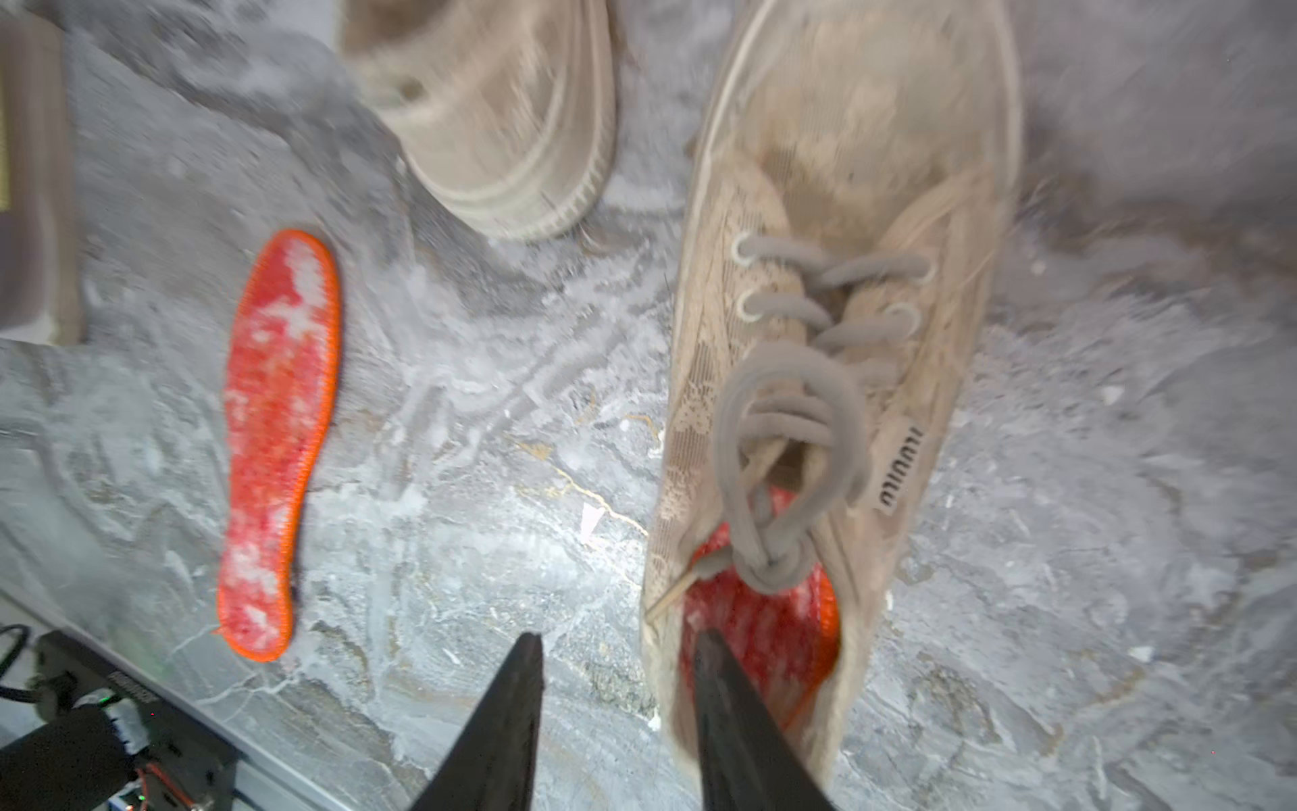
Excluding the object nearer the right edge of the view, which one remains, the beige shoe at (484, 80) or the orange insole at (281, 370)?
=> the orange insole
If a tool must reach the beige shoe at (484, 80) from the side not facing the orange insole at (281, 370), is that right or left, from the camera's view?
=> right
